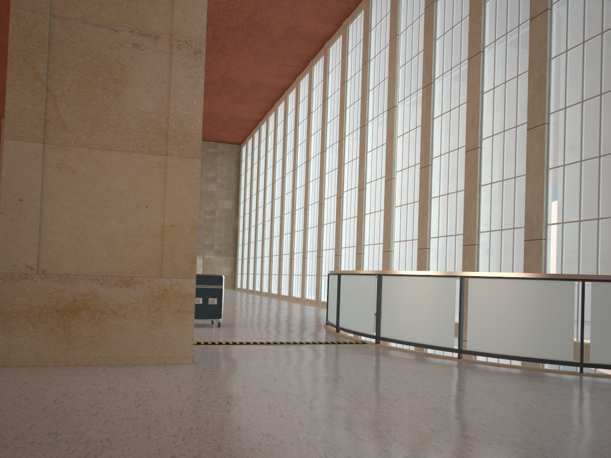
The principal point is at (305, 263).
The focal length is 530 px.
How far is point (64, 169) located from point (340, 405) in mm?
5756

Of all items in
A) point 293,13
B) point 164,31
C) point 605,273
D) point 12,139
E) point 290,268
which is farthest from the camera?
point 290,268

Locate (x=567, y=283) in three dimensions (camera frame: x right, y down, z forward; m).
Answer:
(4.72, 0.36, 9.50)

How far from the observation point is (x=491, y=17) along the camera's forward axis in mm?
18862

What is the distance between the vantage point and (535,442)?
5.20 m

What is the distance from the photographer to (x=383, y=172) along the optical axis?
87.3ft

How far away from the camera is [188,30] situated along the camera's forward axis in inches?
357

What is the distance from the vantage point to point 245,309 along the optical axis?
77.7 feet

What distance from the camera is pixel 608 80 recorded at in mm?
13984

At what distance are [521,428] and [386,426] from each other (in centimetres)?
147

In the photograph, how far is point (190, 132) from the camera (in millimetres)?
9057

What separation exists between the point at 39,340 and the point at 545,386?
7.88 m

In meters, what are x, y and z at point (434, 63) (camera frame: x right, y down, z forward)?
(5.46, -8.46, 22.32)

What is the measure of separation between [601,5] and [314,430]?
14.8 m

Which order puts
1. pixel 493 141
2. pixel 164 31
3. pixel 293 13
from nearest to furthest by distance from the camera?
pixel 164 31 → pixel 493 141 → pixel 293 13

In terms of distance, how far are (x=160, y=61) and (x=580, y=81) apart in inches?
470

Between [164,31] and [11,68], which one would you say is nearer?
[11,68]

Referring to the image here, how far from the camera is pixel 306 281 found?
124 ft

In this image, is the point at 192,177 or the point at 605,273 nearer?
the point at 192,177

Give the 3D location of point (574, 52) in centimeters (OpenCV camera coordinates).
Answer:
(772, -607, 1516)

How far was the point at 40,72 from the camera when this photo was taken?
329 inches

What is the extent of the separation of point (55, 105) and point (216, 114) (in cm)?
4576

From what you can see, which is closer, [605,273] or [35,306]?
[35,306]
